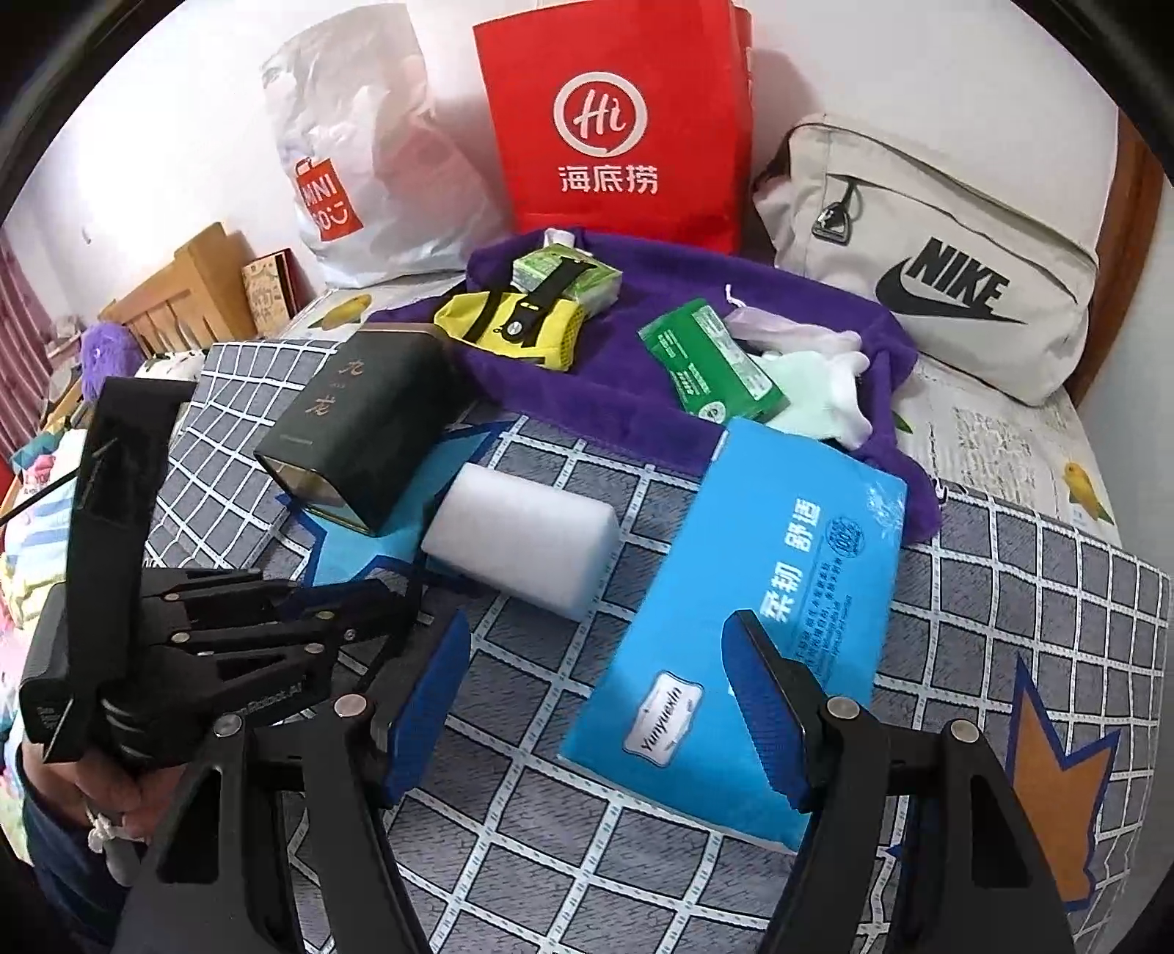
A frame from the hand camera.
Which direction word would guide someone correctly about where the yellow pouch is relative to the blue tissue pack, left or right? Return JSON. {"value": "left"}
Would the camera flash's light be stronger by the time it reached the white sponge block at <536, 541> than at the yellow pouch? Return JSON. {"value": "yes"}
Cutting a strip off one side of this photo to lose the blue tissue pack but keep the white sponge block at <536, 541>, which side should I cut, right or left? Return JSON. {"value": "right"}
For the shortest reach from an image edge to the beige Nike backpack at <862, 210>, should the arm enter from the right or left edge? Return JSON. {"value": "right"}
